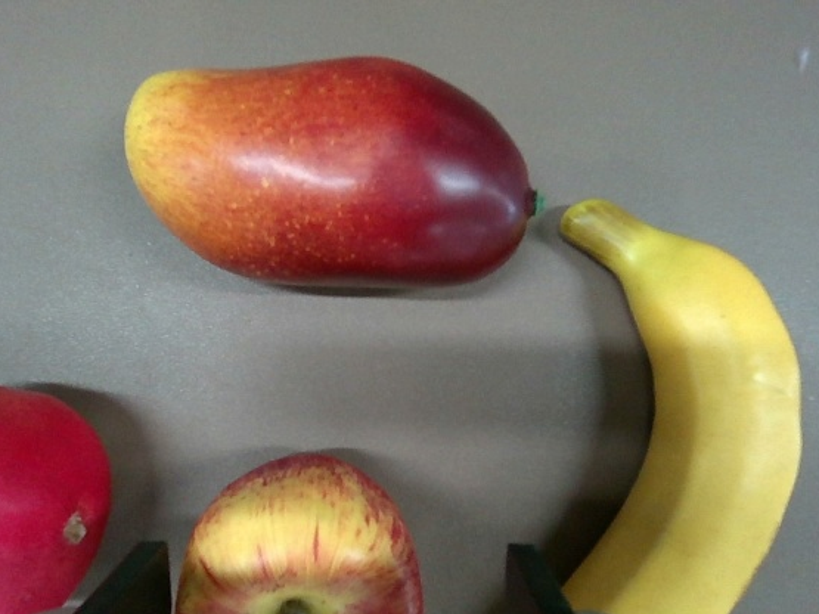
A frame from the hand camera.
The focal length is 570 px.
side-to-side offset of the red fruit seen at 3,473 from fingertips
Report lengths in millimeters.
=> Left: 84 mm.
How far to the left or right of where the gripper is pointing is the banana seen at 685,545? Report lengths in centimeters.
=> Right: 10.5 cm.
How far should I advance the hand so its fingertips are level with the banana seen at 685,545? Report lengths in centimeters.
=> 0.9 cm.
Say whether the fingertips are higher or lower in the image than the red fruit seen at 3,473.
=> Lower.
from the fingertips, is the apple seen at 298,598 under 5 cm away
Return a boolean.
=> True
